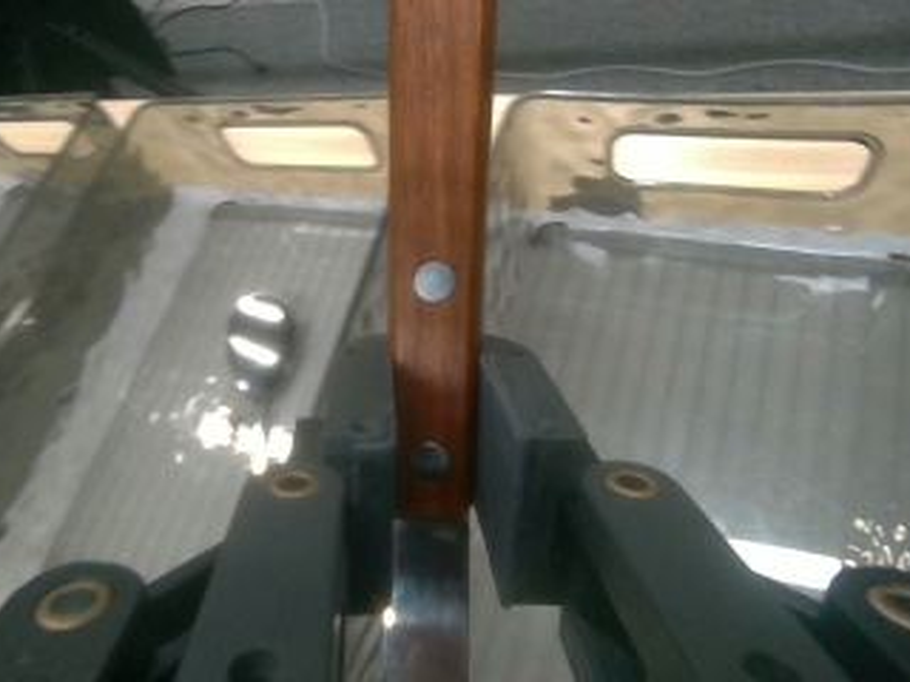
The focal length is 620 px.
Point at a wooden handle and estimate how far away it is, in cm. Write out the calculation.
Position in the image: (445, 32)
Endpoints: (391, 260), (482, 260)
Size in pixels = 482 - 391 = 91 px
Actual size ≈ 1.2 cm
Depth = focal length · actual size / size in pixels = 620 · 1.2 / 91 = 8.2 cm
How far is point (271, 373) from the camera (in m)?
0.286
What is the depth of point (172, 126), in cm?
31.0
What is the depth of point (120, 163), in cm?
30.7
